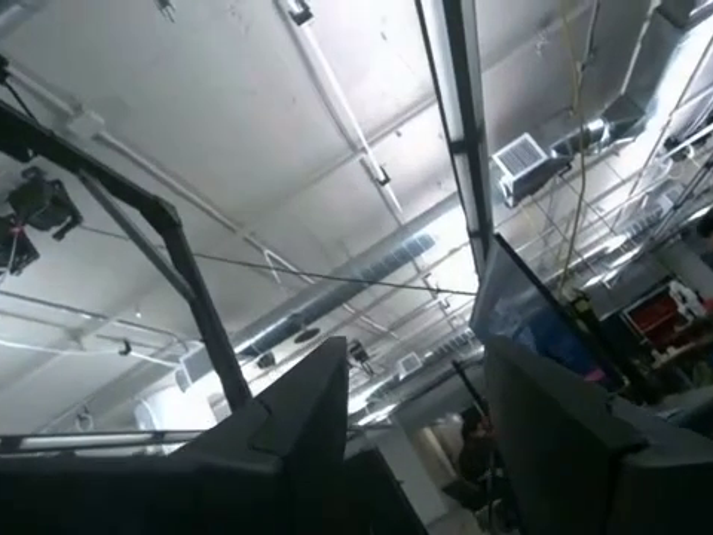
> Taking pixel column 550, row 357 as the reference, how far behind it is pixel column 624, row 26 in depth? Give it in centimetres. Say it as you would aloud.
Two hundred four centimetres
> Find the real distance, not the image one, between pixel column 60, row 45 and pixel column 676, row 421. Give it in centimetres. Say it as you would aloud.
Two hundred thirty centimetres
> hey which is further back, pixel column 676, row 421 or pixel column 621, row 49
Pixel column 621, row 49
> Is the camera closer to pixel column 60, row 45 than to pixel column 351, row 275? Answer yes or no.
Yes
